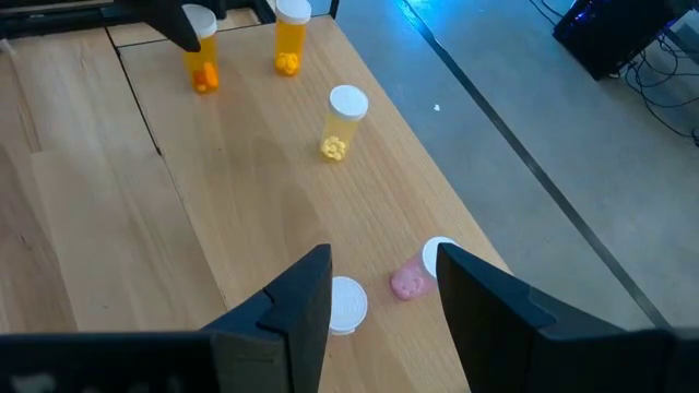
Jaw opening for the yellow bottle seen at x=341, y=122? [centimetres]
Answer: It's about 2.3 cm across.
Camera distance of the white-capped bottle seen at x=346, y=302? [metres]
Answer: The white-capped bottle seen at x=346, y=302 sits about 0.172 m away.
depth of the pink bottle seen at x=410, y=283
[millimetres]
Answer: Approximately 237 mm.
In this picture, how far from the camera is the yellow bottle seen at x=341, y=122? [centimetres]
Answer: About 23.9 cm from the camera.
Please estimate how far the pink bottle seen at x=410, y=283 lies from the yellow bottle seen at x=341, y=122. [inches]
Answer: It's about 4.6 in.
